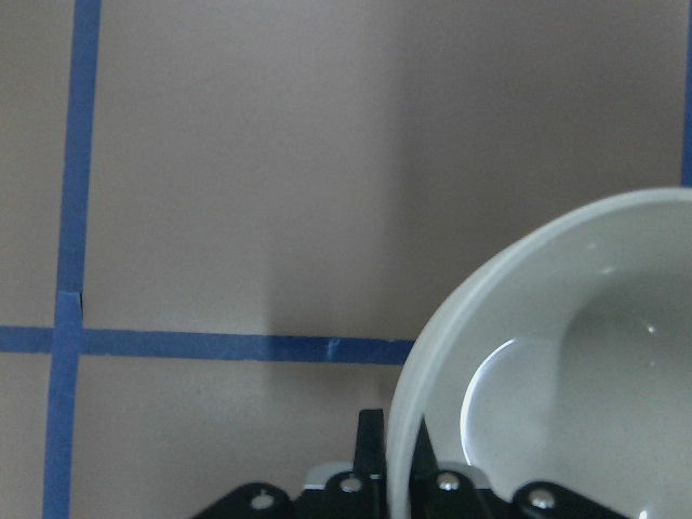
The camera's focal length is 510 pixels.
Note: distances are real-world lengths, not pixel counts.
Can you estimate how far pixel (x=568, y=62) is from pixel (x=80, y=83)?
Answer: 193mm.
Say the depth of pixel (x=568, y=62).
Answer: 205mm.
Compute the norm of the vector from pixel (x=675, y=374) to pixel (x=273, y=111).
Answer: 182mm.
How far is pixel (x=80, y=83) from where the picture was taken?
Answer: 194mm.
i need the depth for pixel (x=63, y=62)
Answer: 194mm.
Estimate depth: pixel (x=273, y=111).
Answer: 198mm.
If I'm looking through this camera, how far away is pixel (x=428, y=184)?
Answer: 203mm.
please estimate depth for pixel (x=230, y=124)
Answer: 198mm.
